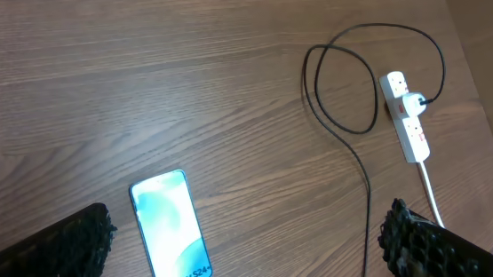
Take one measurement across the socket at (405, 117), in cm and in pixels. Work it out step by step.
Actual span: about 20.7 cm
Opposite edges: (390, 73), (420, 161)
Span in pixels = sqrt((420 - 390)^2 + (161 - 73)^2) = 93 px
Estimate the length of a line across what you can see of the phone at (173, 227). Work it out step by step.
Actual span: about 7.5 cm
Opposite edges: (142, 237), (197, 221)
Span in pixels = sqrt((197 - 142)^2 + (237 - 221)^2) = 57 px
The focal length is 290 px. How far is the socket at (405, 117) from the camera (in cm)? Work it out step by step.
Depth = focal length * actual span / span in pixels = 290 * 20.7 / 93 = 64.5 cm
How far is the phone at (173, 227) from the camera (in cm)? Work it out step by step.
Depth = focal length * actual span / span in pixels = 290 * 7.5 / 57 = 38.2 cm
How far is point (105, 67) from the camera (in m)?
0.404
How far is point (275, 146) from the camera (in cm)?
50.3
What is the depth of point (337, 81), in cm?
60.0
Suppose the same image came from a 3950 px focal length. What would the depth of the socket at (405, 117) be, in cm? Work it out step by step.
Depth = focal length * actual span / span in pixels = 3950 * 20.7 / 93 = 879.2 cm
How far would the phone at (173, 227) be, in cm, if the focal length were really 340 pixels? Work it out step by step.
Depth = focal length * actual span / span in pixels = 340 * 7.5 / 57 = 44.7 cm
